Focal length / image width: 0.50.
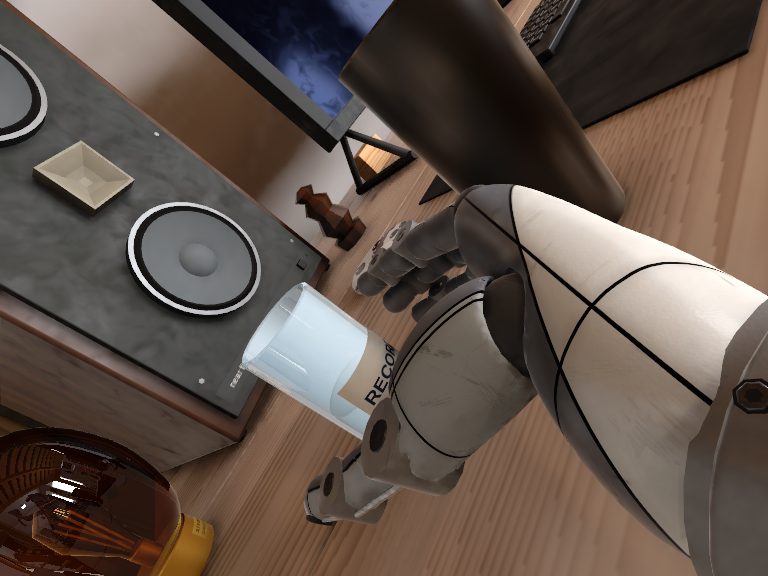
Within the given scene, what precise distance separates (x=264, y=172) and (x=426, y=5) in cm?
94.1

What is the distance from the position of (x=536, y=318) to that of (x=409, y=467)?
0.177ft

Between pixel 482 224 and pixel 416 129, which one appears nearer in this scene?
pixel 482 224

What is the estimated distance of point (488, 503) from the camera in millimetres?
173

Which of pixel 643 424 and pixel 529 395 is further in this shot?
pixel 529 395

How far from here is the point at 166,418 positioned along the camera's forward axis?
45.3 cm

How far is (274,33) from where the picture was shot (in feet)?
2.17

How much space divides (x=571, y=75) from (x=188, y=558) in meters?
0.57

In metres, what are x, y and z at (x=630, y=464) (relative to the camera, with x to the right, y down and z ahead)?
(0.035, 0.025, 0.056)

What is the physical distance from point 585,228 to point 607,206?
0.527 ft

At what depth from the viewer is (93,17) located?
86.6 cm

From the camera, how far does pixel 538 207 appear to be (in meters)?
0.10

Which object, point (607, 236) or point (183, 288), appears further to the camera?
point (183, 288)

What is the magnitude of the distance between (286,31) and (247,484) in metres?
0.69

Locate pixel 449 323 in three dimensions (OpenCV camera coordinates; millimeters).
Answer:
(15, 8, 89)

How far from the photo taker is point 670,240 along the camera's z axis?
7.35 inches

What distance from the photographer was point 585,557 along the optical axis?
134mm

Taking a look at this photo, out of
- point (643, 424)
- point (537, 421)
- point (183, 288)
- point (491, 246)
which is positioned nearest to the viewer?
point (643, 424)

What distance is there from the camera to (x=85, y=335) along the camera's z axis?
395 mm

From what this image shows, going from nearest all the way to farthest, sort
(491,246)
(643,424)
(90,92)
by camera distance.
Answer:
(643,424), (491,246), (90,92)

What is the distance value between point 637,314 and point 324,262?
62.3 cm

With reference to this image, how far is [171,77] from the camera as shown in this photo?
93.4 cm

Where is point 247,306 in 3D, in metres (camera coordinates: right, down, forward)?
(-0.181, 0.025, 0.522)
